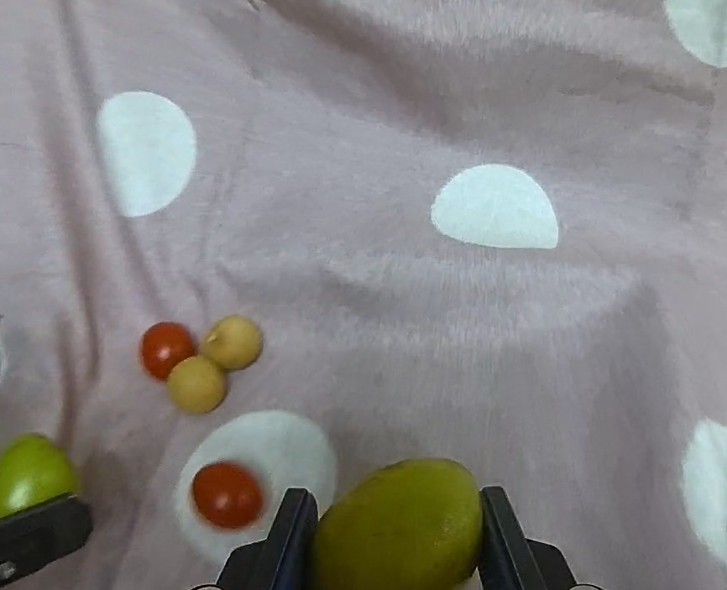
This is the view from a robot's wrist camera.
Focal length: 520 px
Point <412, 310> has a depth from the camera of 0.234 meters.
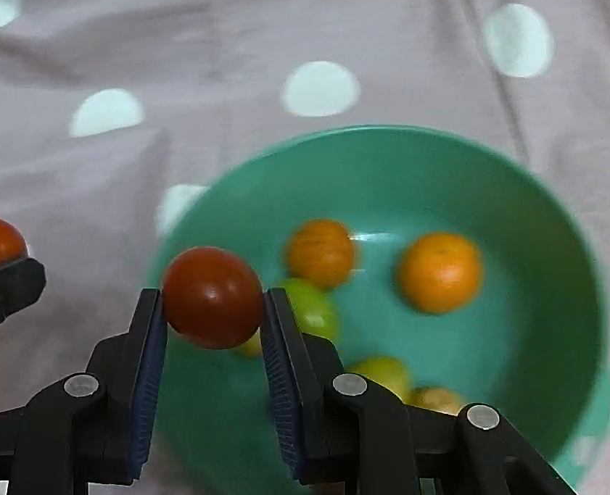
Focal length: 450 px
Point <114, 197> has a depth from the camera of 0.330 meters.
